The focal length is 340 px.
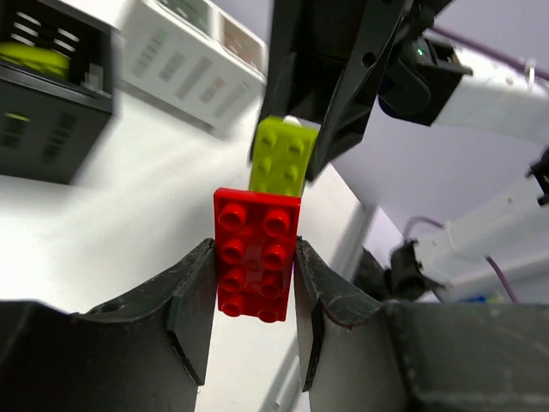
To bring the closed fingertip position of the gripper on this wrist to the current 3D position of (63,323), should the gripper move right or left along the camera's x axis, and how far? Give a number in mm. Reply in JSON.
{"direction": "left", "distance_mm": 20}

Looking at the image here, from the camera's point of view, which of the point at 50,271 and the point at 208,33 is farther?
the point at 208,33

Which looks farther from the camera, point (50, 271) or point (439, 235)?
point (439, 235)

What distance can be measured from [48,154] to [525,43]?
29.09 inches

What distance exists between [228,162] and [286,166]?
36.8 centimetres

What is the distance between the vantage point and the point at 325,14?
0.690 ft

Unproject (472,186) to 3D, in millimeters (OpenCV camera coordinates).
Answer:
(454, -50, 742)

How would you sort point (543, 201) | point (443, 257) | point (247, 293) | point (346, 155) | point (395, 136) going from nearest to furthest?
point (247, 293) < point (543, 201) < point (443, 257) < point (395, 136) < point (346, 155)

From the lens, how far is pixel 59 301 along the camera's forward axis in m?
0.306

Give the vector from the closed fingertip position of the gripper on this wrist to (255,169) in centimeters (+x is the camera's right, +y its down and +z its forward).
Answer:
(-0.2, -4.0, 4.6)

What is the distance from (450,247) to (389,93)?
0.978 feet

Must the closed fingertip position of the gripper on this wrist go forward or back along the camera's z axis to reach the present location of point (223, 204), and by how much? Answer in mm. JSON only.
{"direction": "back", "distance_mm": 26}

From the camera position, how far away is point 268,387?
41.6 cm

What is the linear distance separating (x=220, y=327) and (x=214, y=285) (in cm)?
30.6

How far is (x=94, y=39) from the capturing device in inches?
12.14

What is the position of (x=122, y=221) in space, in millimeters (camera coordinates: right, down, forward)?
(-165, 13, 381)

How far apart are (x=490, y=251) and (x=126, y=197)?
1.585 feet

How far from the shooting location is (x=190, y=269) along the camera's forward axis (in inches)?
4.10

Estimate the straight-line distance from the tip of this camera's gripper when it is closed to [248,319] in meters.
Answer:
0.318

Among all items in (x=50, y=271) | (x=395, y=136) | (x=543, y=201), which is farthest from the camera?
(x=395, y=136)

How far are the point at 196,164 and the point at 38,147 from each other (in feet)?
0.738

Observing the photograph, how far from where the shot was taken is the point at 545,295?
76.2 cm

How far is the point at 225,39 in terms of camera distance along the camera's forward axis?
0.476 metres

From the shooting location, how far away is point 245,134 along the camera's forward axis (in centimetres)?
61.0

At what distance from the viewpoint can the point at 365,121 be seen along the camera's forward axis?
0.239 metres

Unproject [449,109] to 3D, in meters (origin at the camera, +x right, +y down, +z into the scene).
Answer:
(0.168, -0.092, 0.309)

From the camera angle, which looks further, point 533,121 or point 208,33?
point 208,33
